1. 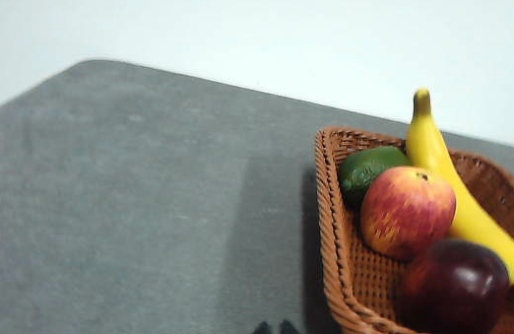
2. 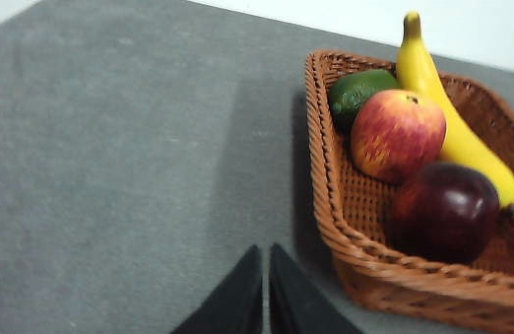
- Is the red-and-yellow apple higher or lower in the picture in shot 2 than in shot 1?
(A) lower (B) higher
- B
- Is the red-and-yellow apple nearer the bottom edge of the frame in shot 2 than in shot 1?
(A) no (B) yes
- A
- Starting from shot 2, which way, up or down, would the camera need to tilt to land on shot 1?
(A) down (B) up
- B
